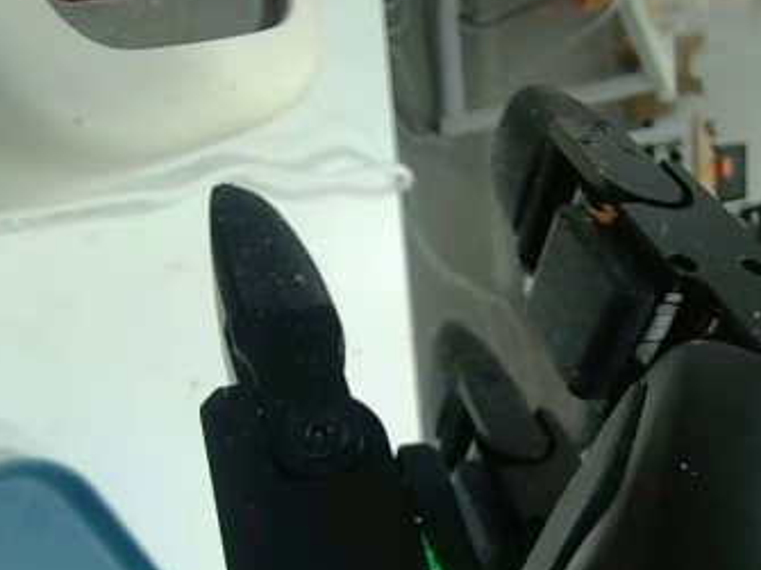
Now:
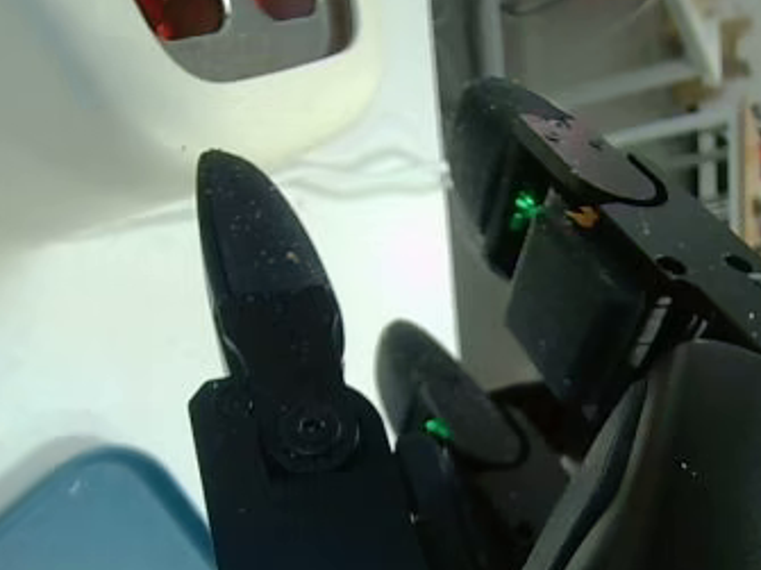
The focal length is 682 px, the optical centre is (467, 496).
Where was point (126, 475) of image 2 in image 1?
[44, 492]
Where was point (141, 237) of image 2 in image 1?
[65, 233]
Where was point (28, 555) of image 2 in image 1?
out of view
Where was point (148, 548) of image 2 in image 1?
out of view
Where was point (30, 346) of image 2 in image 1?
out of view
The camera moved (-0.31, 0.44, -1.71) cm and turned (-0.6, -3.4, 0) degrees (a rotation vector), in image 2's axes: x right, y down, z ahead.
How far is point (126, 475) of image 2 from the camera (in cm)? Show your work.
In image 1: (44, 492)
Lens distortion: small
Without the rotation = (44, 492) rotated by (0.6, 3.4, 0) degrees = (98, 485)
Parallax in x = 98 - 126 = -28 px
Pixels from centre = 98 - 467 = -369 px
Depth = (focal length * move right - pixels from centre * move ahead) / parallax = (682 * (-0.31) - (-369) * (-1.71)) / (-28) = (-211.42 - 630.99) / (-28) = -842.41 / (-28) = 30.1 cm
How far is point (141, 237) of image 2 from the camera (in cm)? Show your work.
In image 1: (65, 233)
Lens distortion: small
Without the rotation = (65, 233) rotated by (0.6, 3.4, 0) degrees = (116, 233)
Parallax in x = 116 - 141 = -25 px
Pixels from centre = 116 - 467 = -351 px
Depth = (focal length * move right - pixels from centre * move ahead) / parallax = (682 * (-0.31) - (-351) * (-1.71)) / (-25) = (-211.42 - 600.21) / (-25) = -811.63 / (-25) = 32.5 cm
